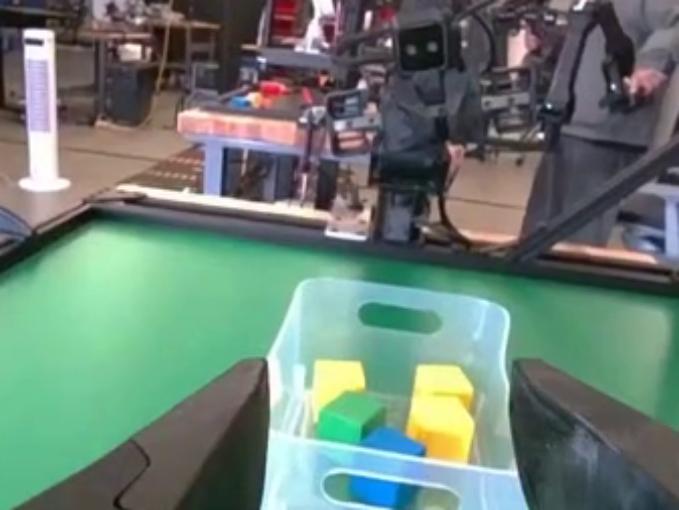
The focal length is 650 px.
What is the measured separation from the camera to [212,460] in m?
0.071

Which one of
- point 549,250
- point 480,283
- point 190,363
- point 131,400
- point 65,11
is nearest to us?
point 131,400

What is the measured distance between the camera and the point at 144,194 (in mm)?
838

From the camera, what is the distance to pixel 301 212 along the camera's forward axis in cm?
86.0

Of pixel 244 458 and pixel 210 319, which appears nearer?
pixel 244 458

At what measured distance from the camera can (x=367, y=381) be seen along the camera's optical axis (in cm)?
45.8

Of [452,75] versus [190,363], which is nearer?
[190,363]

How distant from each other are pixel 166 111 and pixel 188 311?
15.314ft

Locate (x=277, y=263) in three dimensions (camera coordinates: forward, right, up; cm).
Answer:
(70.5, -6.8, -0.9)

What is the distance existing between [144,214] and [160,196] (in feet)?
0.256

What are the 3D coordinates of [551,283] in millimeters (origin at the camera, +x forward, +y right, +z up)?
(738, 239, -32)

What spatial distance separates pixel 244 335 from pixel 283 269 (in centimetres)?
16.4

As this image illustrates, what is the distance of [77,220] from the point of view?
746 millimetres

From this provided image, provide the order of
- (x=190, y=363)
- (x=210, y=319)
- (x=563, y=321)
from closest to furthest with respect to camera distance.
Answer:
1. (x=190, y=363)
2. (x=210, y=319)
3. (x=563, y=321)

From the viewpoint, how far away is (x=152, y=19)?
4658 millimetres

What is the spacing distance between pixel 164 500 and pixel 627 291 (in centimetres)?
76.4

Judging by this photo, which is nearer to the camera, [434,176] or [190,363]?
[190,363]

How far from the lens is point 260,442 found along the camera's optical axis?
93 mm

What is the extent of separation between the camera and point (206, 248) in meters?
0.724

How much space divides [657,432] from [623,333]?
1.965 ft

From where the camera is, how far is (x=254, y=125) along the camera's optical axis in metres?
1.798

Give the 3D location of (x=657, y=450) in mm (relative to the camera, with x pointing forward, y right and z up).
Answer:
(72, 35, -22)

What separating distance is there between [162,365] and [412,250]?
36.3 centimetres
